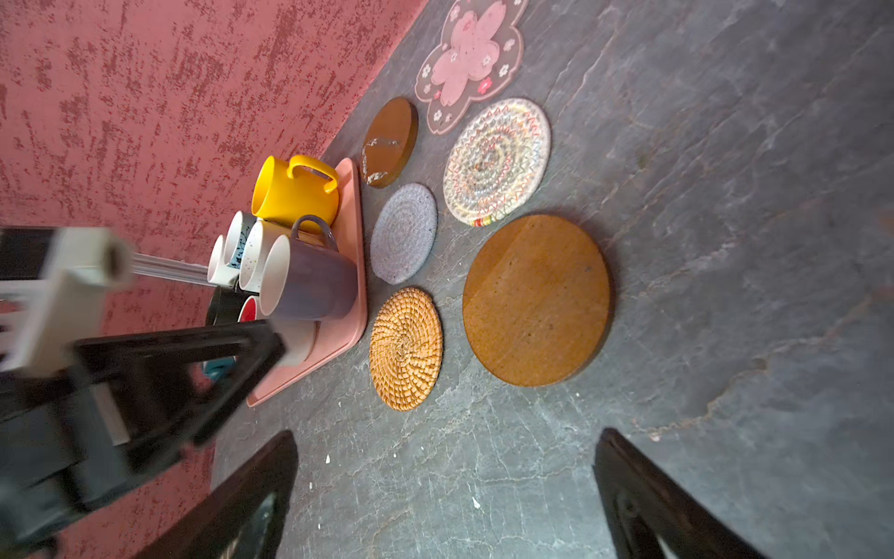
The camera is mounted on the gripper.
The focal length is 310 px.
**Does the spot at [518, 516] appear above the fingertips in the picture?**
no

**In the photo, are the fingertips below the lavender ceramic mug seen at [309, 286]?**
yes

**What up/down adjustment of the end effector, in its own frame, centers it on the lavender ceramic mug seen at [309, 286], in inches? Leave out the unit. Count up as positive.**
-3

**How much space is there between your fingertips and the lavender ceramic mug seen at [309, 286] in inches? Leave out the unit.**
11

